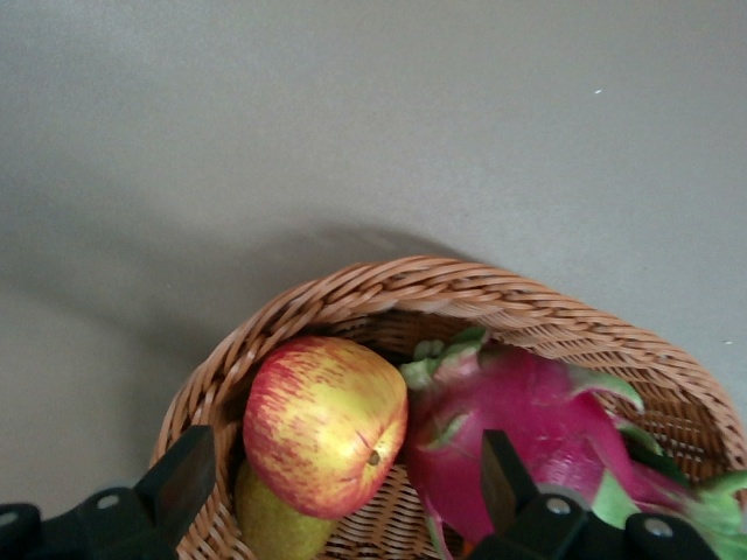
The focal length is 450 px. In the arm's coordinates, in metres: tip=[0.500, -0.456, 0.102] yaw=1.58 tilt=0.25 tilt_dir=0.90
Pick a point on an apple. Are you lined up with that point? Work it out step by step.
Apple: pixel (326, 426)
Going straight down, the gripper lands at: (345, 442)
Offset right in the image ~ -0.007 m
Offset up in the image ~ 0.006 m
Image right, in the arm's axes = (cos(yaw), sin(yaw)) = (cos(1.58), sin(1.58)) = (-0.009, 1.000)
Image up, in the arm's axes = (-sin(yaw), cos(yaw)) = (-1.000, -0.009)
Move = offset right * image right + offset up * image up = -0.007 * (-0.009, 1.000) + 0.006 * (-1.000, -0.009) = (-0.006, -0.007) m
Target = tip + move = (0.500, -0.456) + (-0.006, -0.007) = (0.494, -0.463) m
Distance to move = sqrt((-0.006)**2 + (-0.007)**2) = 0.009 m
Lined up (within 0.02 m)? 0.009 < 0.02, so yes
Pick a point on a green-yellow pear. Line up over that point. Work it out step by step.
Green-yellow pear: pixel (274, 532)
Going straight down, the gripper lands at: (345, 442)
Offset right in the image ~ -0.032 m
Offset up in the image ~ -0.071 m
Image right, in the arm's axes = (cos(yaw), sin(yaw)) = (cos(1.58), sin(1.58)) = (-0.009, 1.000)
Image up, in the arm's axes = (-sin(yaw), cos(yaw)) = (-1.000, -0.009)
Move = offset right * image right + offset up * image up = -0.032 * (-0.009, 1.000) + (-0.071) * (-1.000, -0.009) = (0.071, -0.031) m
Target = tip + move = (0.500, -0.456) + (0.071, -0.031) = (0.571, -0.487) m
Distance to move = sqrt(0.071**2 + (-0.031)**2) = 0.077 m
Lined up before moving (within 0.02 m)? 0.077 >= 0.02, so no
